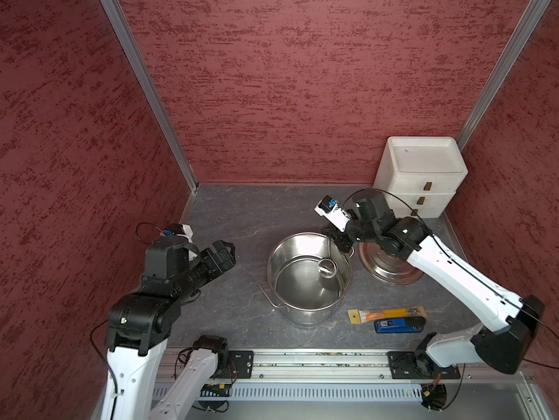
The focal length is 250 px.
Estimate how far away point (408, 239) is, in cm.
49.8
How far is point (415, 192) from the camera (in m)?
0.988
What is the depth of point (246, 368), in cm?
74.4
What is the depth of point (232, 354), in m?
0.761
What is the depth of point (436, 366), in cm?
63.8
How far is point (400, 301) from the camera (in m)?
0.884
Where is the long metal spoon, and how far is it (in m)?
(247, 289), 0.905 m
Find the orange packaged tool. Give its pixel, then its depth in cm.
(356, 317), 83.7 cm
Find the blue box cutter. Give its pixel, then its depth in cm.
(405, 324), 78.8 cm
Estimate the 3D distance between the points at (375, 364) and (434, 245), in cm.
49.0
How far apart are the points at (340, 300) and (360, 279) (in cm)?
24.6
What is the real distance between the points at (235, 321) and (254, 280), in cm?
14.9
